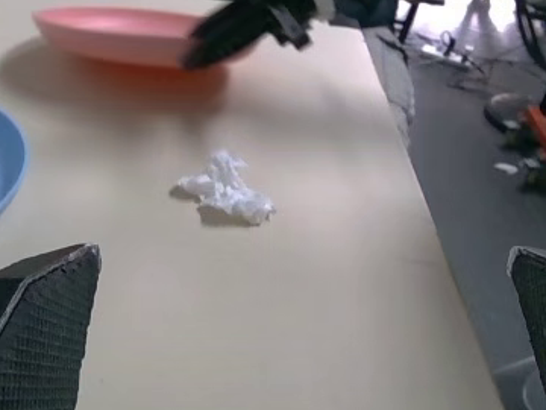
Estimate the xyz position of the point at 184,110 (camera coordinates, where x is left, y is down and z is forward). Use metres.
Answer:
(0.070, -0.074, 0.469)

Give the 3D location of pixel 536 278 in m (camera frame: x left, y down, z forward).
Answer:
(-0.041, 0.011, 0.094)

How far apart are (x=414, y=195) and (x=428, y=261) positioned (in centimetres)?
7.1

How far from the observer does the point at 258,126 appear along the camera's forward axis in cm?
46.7

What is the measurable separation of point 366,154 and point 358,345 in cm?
19.3

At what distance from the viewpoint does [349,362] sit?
0.29m

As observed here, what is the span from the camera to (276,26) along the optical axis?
1.445ft

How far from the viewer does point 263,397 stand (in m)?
0.27

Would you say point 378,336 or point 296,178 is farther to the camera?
point 296,178

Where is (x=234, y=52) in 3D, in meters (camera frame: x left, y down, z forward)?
(0.029, -0.116, 0.454)

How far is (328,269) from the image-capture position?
1.147 ft

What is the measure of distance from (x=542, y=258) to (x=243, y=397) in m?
0.20

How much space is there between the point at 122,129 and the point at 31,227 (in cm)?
12.1

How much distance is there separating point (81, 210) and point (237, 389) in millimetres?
153

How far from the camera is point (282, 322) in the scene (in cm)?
30.9

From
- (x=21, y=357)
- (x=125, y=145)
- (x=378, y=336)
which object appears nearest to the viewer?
(x=21, y=357)

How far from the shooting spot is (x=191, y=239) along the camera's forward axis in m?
0.35

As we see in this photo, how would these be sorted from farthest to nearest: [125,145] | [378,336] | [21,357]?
[125,145] → [378,336] → [21,357]

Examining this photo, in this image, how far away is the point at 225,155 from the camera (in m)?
0.40

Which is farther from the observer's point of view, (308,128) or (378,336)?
(308,128)

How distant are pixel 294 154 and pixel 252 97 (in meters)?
0.09

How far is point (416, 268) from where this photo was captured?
36.4 centimetres

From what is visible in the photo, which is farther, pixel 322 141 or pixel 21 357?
pixel 322 141
